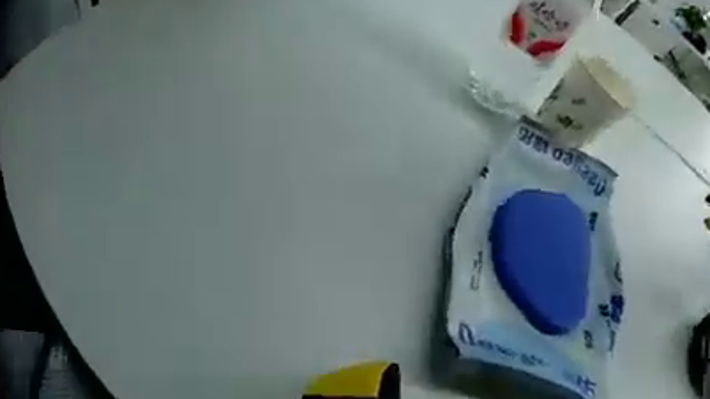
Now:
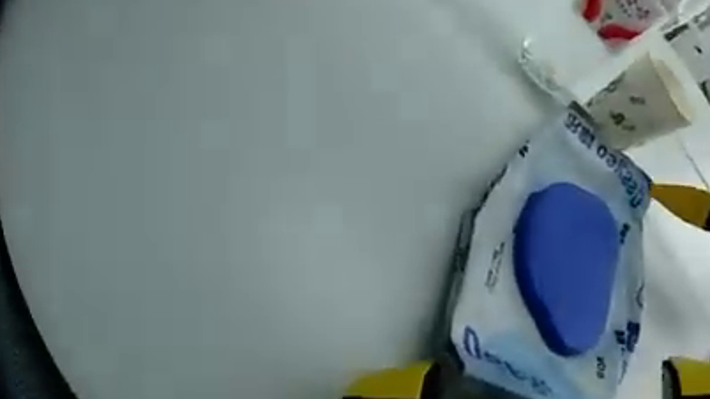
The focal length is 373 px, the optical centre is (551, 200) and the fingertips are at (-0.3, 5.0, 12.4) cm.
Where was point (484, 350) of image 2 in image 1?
[477, 338]
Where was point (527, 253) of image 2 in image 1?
[504, 255]
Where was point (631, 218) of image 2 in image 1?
[597, 205]
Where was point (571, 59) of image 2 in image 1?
[511, 77]
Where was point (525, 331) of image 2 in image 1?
[512, 318]
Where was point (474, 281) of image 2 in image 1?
[460, 287]
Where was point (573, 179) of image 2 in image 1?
[534, 184]
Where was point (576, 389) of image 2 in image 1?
[568, 360]
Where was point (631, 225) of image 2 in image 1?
[598, 212]
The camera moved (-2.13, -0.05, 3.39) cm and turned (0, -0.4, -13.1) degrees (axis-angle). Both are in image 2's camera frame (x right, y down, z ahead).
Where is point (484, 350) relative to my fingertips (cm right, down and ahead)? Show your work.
Same point in image 1: (477, 338)
Lens distortion: too large to triangulate
Depth by eye ~ 12.6 cm
Right of the camera ~ -2.4 cm
Down from the camera ~ 5.4 cm
From the fingertips = (right, down, depth) - fingertips = (-2.4, 5.4, 12.6) - (-0.3, 5.0, 12.4) = (-2.1, 0.4, 0.2) cm
If I closed now, would that point be between the fingertips? maybe
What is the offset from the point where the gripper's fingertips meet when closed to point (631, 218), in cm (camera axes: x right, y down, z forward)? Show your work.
Same point in image 1: (597, 205)
Lens distortion: small
Corrected for the turn = (597, 205) rotated by (0, 0.4, 13.1) degrees = (597, 216)
Shift in x = 597 - 631 = -34 px
Pixels from centre = 597 - 551 = 46 px
Depth = (focal length * move right - pixels from centre * move ahead) / shift = (373 * (-2.13) - 46 * 3.39) / (-34) = (-794.49 - 155.94) / (-34) = -950.43 / (-34) = 28.0 cm
Right of the camera = (x - centre x) * depth / focal length = (631 - 551) * 28.0 / 373 = 6.0 cm
Down from the camera = (y - centre y) * depth / focal length = (218 - 200) * 28.0 / 373 = 1.4 cm
From the fingertips = (right, down, depth) - fingertips = (6.0, 1.4, 28.0) - (-0.3, 5.0, 12.4) = (6.3, -3.6, 15.6) cm
If I closed now, would that point be between the fingertips? no
